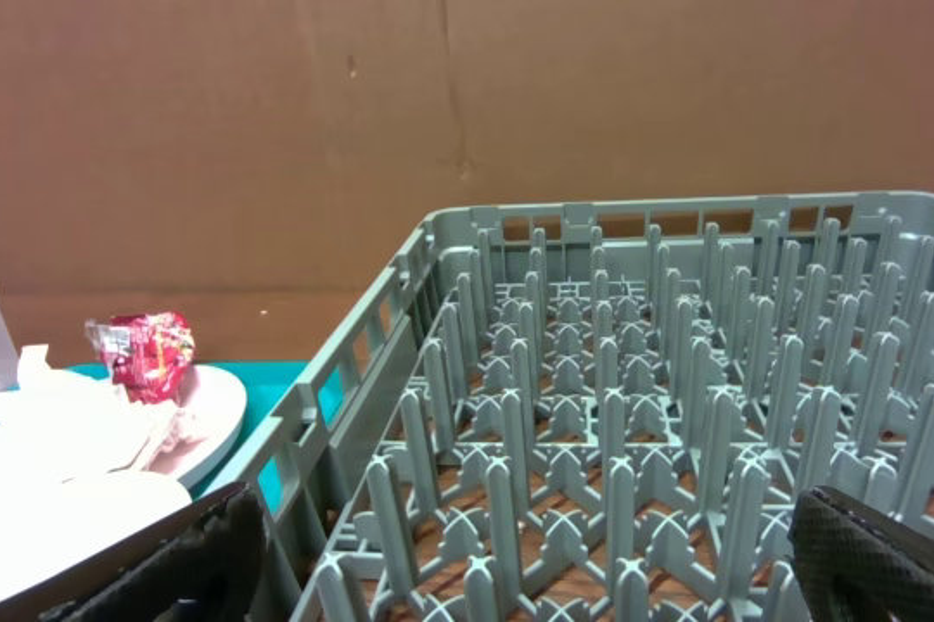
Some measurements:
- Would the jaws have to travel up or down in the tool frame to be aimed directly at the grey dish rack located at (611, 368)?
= down
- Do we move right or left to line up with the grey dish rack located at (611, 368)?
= right
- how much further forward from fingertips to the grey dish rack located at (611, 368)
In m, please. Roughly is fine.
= 0.29
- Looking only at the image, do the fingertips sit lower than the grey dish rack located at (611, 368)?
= yes
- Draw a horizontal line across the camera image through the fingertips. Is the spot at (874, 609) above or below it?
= below
